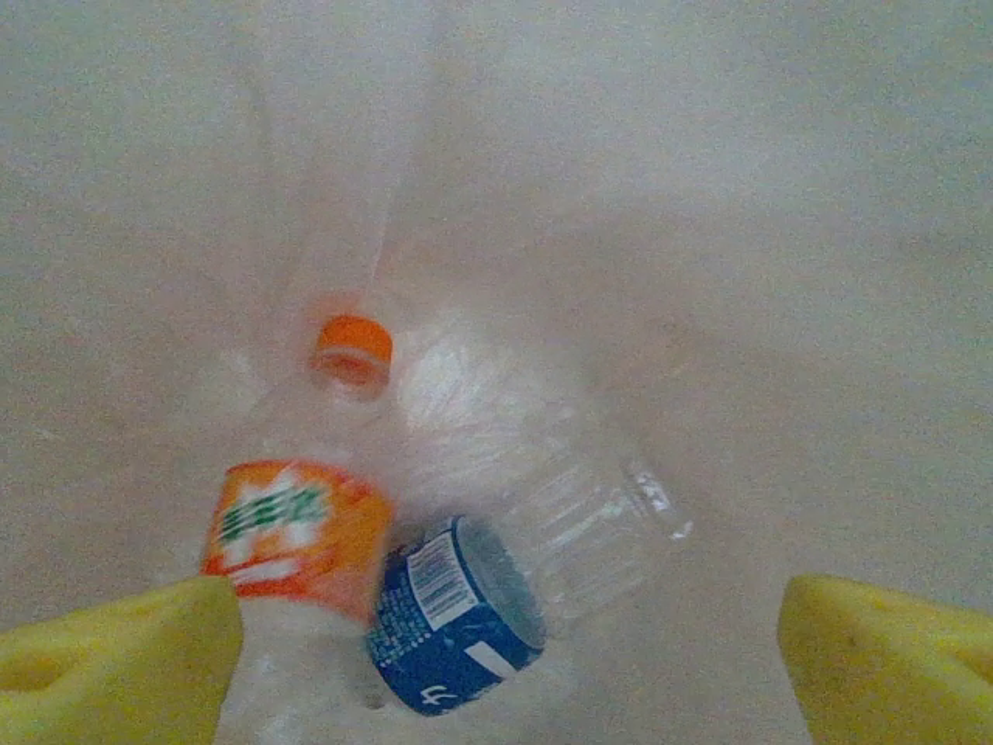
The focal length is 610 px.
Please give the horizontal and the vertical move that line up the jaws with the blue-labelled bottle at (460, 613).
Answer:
Shift 15mm left and 89mm down.
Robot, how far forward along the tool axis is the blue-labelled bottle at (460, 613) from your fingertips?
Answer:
80mm from the fingertips.
